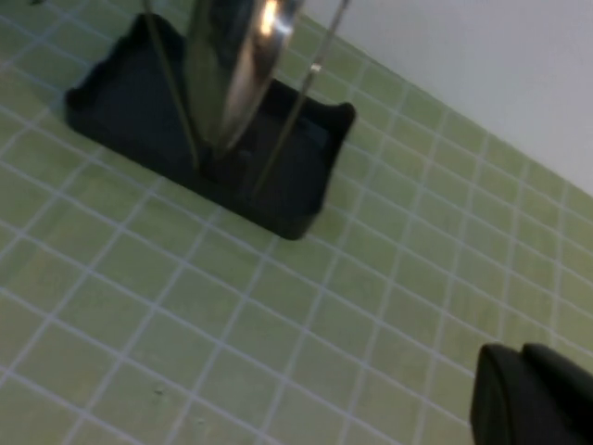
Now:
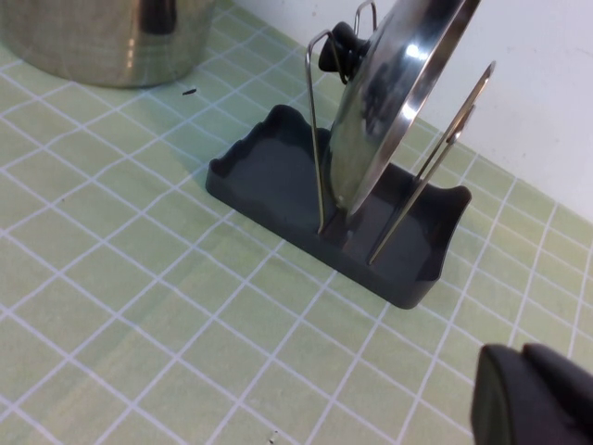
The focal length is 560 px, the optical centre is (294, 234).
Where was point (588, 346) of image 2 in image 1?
[470, 256]
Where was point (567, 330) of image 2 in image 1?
[450, 243]
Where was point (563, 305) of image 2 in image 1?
[448, 218]
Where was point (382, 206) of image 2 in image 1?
[270, 128]
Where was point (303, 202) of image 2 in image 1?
[183, 131]
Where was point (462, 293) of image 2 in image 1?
[351, 217]
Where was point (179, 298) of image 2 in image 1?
[45, 254]
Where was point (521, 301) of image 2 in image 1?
[408, 218]
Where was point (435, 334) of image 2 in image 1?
[323, 262]
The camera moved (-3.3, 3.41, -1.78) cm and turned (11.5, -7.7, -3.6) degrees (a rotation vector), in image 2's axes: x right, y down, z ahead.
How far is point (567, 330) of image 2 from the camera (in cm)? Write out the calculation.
In image 1: (450, 243)
Lens distortion: small
With the camera's turn undone = (450, 243) rotated by (-11.5, 7.7, 3.6) degrees = (536, 374)
Parallax in y = 374 - 330 = 44 px
Pixels from centre = 374 - 234 = 140 px
Depth = (focal length * move down - pixels from centre * move ahead) / parallax = (560 * 3.41 - 140 * (-1.78)) / 44 = (1909.6 - (-249.2)) / 44 = 2158.8 / 44 = 49.1 cm
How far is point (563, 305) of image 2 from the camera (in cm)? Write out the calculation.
In image 1: (448, 218)
Lens distortion: small
With the camera's turn undone = (448, 218) rotated by (-11.5, 7.7, 3.6) degrees = (533, 346)
Parallax in y = 346 - 305 = 41 px
Pixels from centre = 346 - 234 = 112 px
Depth = (focal length * move down - pixels from centre * move ahead) / parallax = (560 * 3.41 - 112 * (-1.78)) / 41 = (1909.6 - (-199.36)) / 41 = 2108.96 / 41 = 51.4 cm
